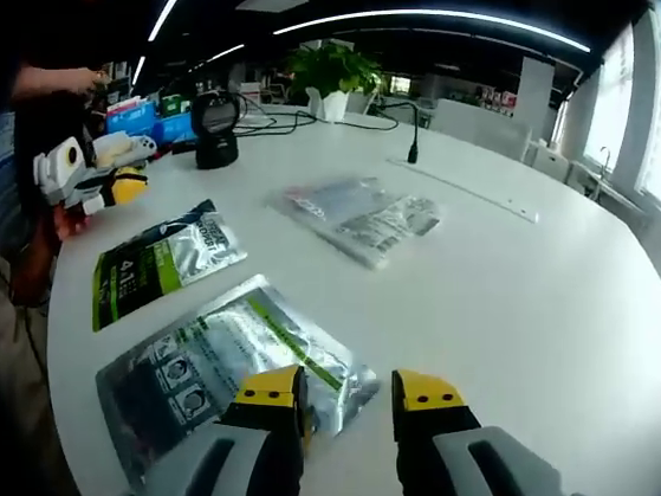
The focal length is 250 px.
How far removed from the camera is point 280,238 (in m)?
0.23

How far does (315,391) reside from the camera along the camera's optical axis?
115 millimetres

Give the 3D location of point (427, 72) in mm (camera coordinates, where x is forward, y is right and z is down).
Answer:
(4043, 1928, -3724)

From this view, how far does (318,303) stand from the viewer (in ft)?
0.55

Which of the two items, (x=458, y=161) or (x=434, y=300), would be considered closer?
(x=434, y=300)

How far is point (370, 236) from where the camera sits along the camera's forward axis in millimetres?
220

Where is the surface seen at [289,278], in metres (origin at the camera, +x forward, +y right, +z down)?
(0.185, -0.031, 0.023)

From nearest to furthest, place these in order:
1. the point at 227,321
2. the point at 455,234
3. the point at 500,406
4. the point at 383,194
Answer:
the point at 500,406 < the point at 227,321 < the point at 455,234 < the point at 383,194

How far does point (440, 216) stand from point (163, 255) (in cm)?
27.7

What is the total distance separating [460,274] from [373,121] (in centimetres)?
87.6

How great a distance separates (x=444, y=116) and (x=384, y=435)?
116.7 centimetres

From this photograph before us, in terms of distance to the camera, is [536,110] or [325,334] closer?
[325,334]

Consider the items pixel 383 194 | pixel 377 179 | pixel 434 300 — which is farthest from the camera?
pixel 377 179

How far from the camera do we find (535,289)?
175 mm

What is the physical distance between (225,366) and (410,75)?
5851 mm

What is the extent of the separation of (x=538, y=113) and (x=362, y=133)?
16.704ft

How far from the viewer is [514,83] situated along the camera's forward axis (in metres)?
3.14

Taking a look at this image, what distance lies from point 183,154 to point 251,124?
343 millimetres

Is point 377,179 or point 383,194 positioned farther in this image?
point 377,179

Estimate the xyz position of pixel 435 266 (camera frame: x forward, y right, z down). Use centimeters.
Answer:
(20.2, 9.0, 1.6)

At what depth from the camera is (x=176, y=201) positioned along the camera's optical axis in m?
0.29

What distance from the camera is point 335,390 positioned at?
11.5 cm

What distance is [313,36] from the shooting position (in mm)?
3966
